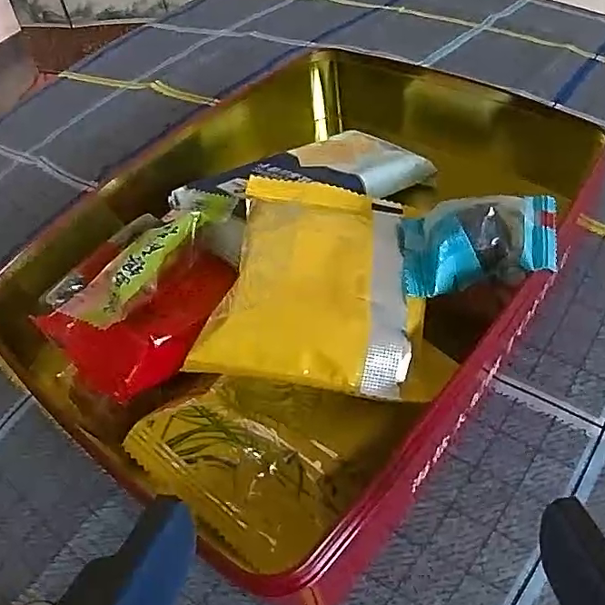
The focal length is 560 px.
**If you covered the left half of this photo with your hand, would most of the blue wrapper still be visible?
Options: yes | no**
yes

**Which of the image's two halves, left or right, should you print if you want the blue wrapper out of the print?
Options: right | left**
left

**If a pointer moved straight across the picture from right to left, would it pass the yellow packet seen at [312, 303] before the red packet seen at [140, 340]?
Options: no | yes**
yes

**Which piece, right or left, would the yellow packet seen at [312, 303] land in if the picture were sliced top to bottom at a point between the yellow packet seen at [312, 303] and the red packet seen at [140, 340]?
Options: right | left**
right

